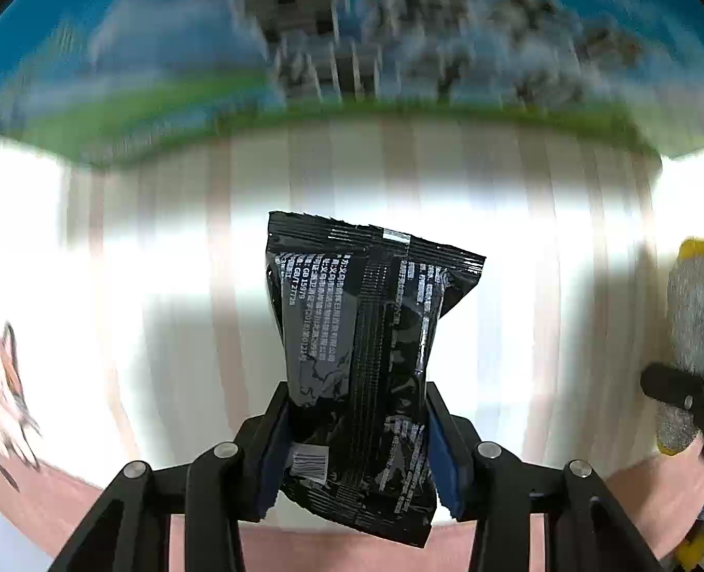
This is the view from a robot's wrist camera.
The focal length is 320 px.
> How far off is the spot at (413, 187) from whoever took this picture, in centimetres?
11.1 cm
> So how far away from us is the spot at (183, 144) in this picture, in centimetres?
11.4 cm
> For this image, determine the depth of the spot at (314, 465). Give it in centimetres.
9.2 cm
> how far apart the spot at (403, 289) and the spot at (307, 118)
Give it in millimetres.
78 mm
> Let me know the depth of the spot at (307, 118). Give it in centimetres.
11.3 cm
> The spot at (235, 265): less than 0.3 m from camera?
Yes
